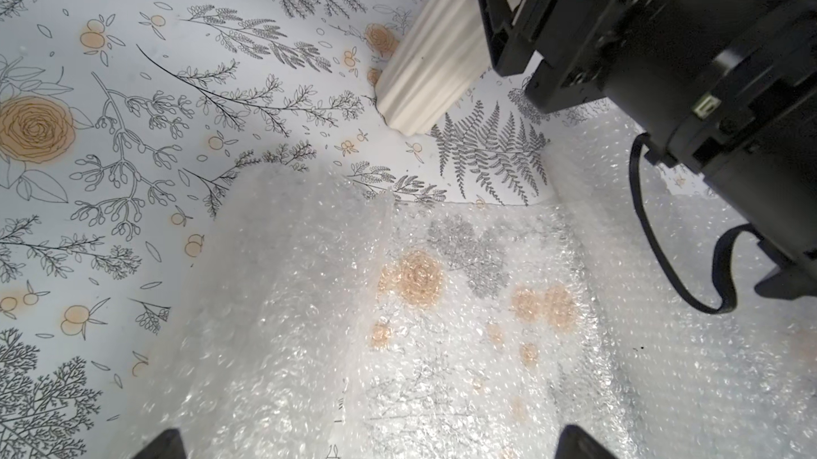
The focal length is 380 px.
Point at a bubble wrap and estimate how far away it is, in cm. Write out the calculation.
Pixel: (246, 380)
Edges: (160, 346), (337, 394)
Apparent size = sqrt((337 - 160)^2 + (394 - 346)^2) = 183 px
Real size ≈ 8.5 cm
Distance = focal length * real size / apparent size = 380 * 8.5 / 183 = 17.7 cm
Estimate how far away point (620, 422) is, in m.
0.34
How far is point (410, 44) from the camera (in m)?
0.26
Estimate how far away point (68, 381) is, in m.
0.20
